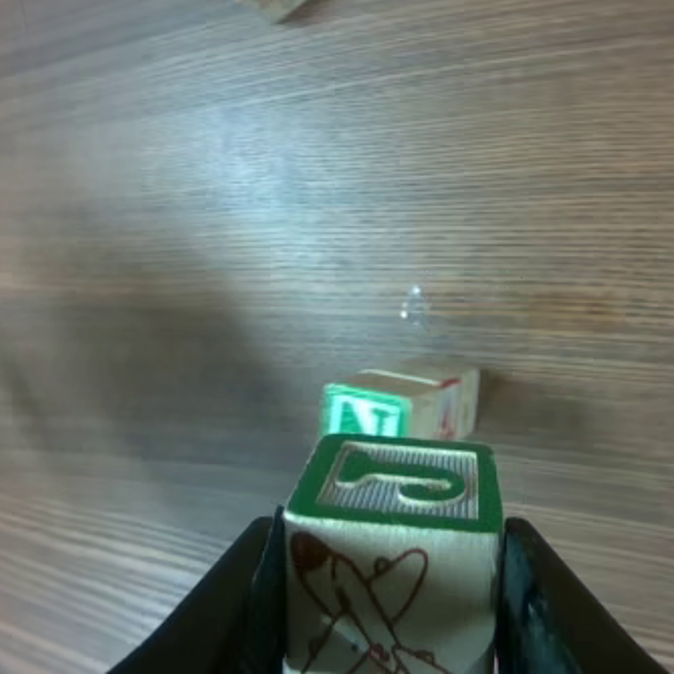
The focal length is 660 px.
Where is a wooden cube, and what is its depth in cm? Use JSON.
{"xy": [392, 519], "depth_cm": 8.7}
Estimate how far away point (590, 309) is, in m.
0.269
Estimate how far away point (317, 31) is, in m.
0.313
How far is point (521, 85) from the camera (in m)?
0.277
